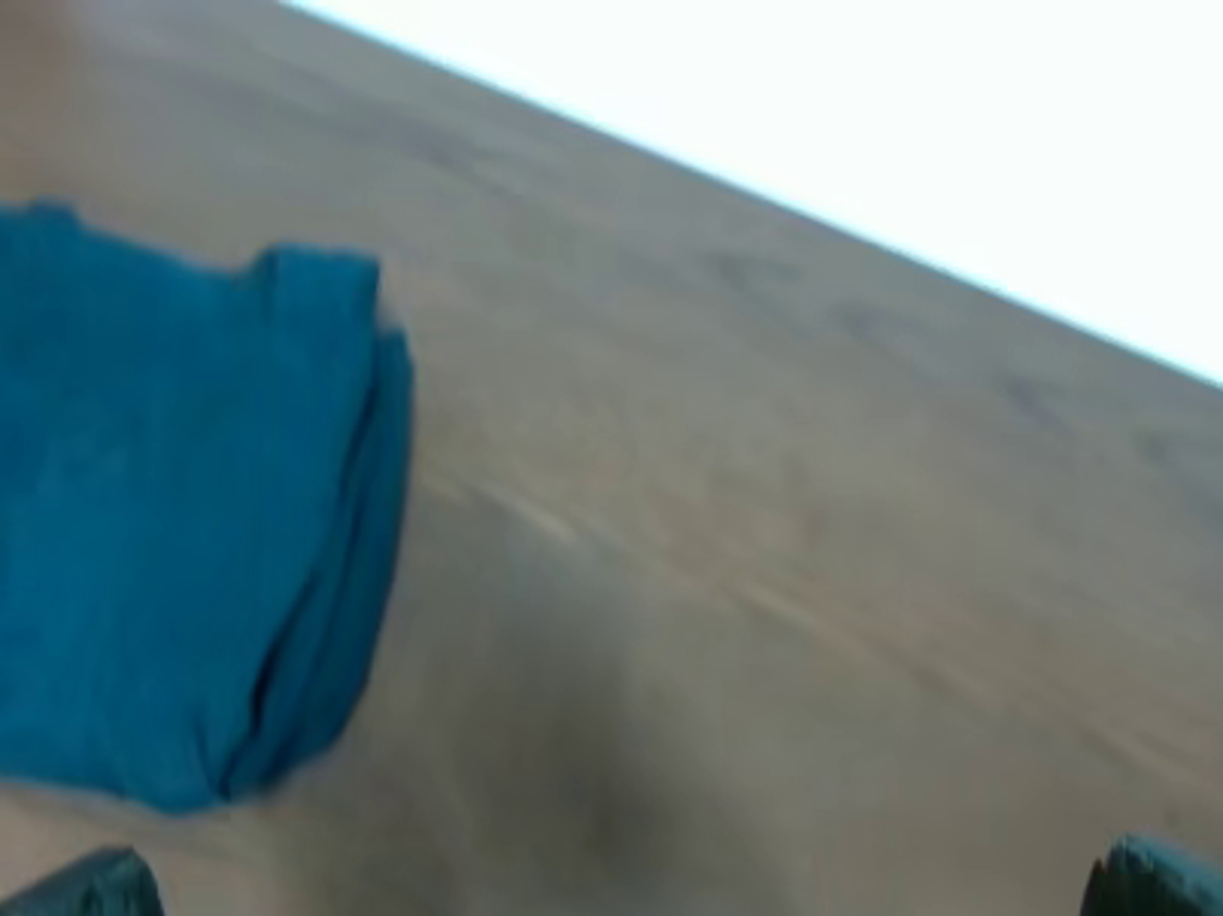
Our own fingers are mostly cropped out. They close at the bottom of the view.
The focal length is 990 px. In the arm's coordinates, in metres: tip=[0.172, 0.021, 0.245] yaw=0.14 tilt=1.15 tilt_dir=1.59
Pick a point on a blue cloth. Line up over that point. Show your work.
Blue cloth: pixel (28, 444)
Going straight down, the gripper lands: below the picture
Gap right in the picture ≈ -0.173 m
Gap up in the picture ≈ 0.229 m
Picture right, in the arm's axes = (cos(yaw), sin(yaw)) = (cos(0.14), sin(0.14)) = (0.990, 0.140)
Picture up, in the arm's axes = (-sin(yaw), cos(yaw)) = (-0.140, 0.990)
Move = gap right × picture right + gap up × picture up = -0.173 × (0.990, 0.140) + 0.229 × (-0.140, 0.990) = (-0.203, 0.202) m
New position = tip + move = (0.172, 0.021) + (-0.203, 0.202) = (-0.031, 0.223) m
Length of the move = √((-0.203)² + 0.202²) = 0.286 m
Lined up before the move (within 0.02 m)? 0.286 ≥ 0.02, so no
